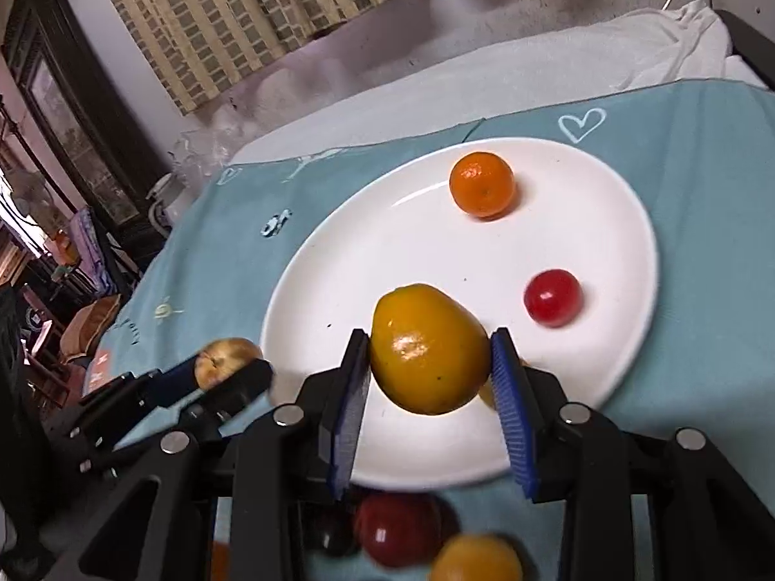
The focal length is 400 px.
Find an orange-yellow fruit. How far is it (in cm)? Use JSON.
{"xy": [429, 347], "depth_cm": 10.7}
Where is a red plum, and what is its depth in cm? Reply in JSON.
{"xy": [396, 527], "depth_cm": 13.5}
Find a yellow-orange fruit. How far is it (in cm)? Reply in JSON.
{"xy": [476, 573], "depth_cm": 11.3}
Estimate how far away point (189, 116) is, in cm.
125.8
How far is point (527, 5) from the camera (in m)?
0.854
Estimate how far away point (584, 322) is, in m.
0.197
